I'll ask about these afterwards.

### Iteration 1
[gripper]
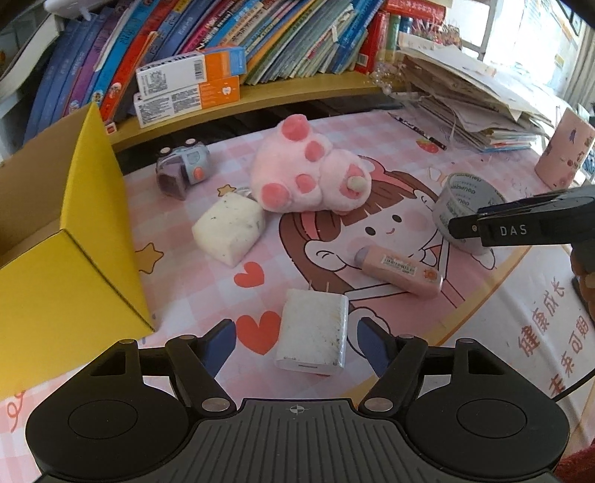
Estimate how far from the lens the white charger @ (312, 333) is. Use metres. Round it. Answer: Around 0.17 metres.

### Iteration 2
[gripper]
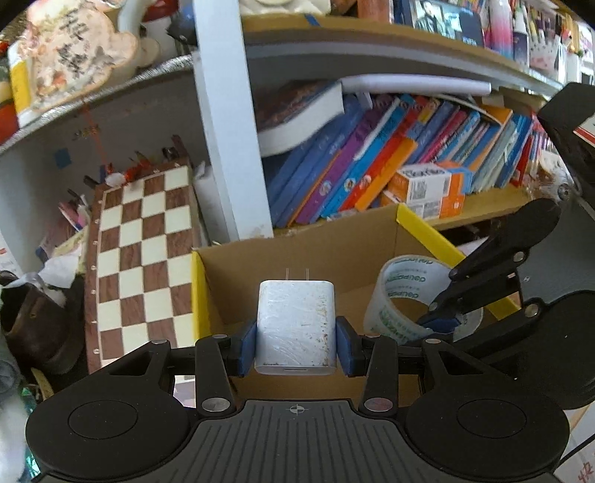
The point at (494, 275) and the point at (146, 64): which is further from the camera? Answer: The point at (146, 64).
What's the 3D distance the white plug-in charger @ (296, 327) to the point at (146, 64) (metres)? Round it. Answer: Around 0.29 metres.
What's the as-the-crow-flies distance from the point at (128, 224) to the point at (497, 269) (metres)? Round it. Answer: Around 0.35 metres.

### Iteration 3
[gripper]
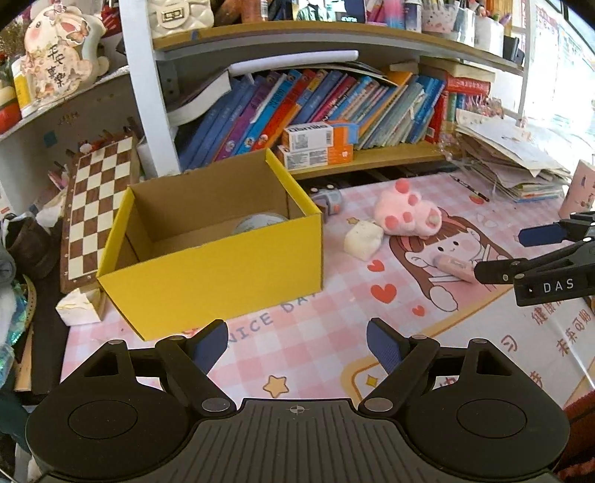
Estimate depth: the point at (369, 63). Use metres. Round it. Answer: Around 0.61 metres.

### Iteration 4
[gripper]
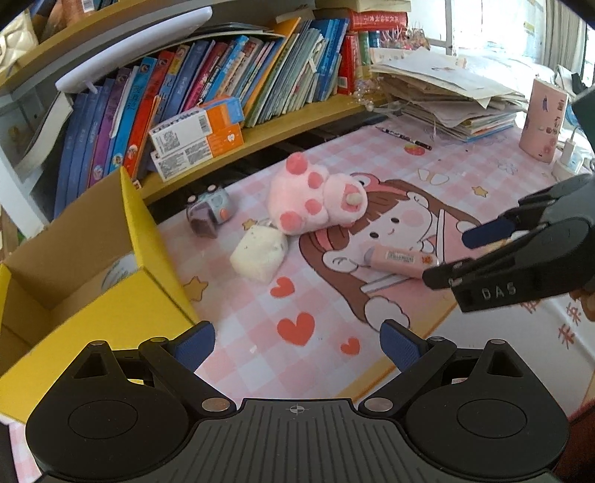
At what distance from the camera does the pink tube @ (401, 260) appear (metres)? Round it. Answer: Around 0.26 metres.
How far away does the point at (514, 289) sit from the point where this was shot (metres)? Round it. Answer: Around 0.10 metres.

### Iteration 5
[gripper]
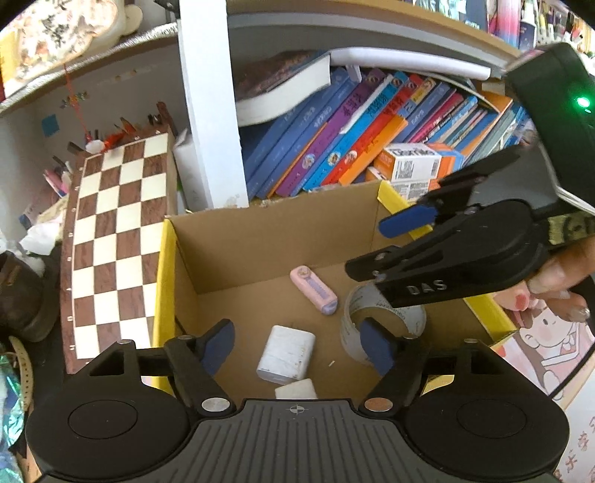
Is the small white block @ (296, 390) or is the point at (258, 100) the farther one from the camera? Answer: The point at (258, 100).
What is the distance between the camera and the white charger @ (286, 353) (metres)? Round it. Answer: Around 0.24 metres.

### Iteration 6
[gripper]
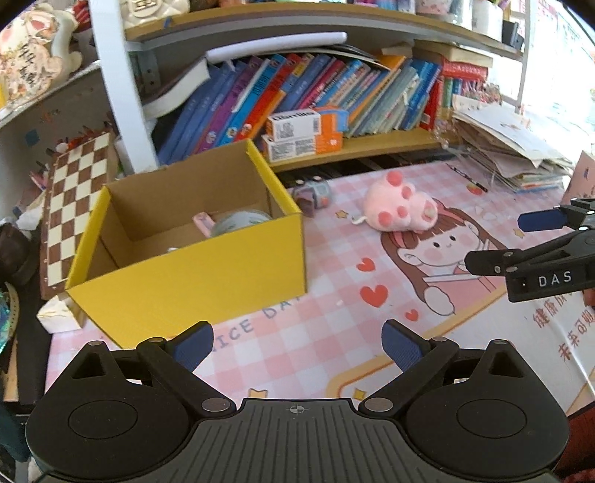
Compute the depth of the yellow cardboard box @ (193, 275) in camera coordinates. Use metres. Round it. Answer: Around 0.24 metres.
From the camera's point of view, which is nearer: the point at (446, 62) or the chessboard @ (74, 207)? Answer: The chessboard @ (74, 207).
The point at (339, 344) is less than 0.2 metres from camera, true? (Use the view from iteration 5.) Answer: No.
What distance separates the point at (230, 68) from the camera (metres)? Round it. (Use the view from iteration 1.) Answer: Around 0.30 metres.
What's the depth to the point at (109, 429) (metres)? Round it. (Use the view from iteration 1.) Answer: Around 0.04 metres.
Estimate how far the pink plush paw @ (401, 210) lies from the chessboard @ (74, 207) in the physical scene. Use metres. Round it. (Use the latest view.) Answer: Around 0.49 metres.
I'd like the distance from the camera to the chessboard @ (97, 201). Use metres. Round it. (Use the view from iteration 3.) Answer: Around 0.37 metres.
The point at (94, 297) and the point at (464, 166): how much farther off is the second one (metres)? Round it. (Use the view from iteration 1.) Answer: Around 0.22 metres.
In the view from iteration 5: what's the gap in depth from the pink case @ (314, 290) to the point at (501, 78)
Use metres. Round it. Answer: Around 0.14 metres.
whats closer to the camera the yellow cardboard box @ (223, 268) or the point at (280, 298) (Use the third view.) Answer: The yellow cardboard box @ (223, 268).
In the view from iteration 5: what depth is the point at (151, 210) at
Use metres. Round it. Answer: Around 0.26 metres.
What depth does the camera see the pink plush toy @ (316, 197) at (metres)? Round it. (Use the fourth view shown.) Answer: Around 0.28 metres.
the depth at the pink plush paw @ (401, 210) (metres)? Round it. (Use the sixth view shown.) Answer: Around 0.35 metres.
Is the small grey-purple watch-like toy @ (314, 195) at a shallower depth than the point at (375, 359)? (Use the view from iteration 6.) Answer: No.
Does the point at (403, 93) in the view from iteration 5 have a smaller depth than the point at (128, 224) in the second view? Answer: No.
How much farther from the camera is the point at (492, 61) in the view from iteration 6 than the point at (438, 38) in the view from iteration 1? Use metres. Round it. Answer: 0.09 metres.
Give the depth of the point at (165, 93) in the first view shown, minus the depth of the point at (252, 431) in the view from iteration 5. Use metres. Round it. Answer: 0.23 metres.
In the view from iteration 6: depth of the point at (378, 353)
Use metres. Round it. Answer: Around 0.27 metres.
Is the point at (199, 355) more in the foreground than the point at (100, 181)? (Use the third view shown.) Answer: Yes.
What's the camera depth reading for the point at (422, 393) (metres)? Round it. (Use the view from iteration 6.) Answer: Around 0.06 metres.
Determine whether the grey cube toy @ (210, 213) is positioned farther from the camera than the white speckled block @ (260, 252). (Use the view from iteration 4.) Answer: Yes.
